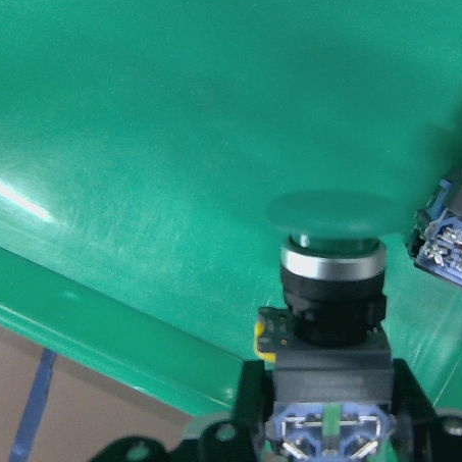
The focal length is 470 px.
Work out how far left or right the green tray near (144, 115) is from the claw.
7.6 cm to the left, approximately.

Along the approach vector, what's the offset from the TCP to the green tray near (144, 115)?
6.1 cm more.

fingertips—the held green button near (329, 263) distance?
About 5.2 cm from the held green button near (329, 263).

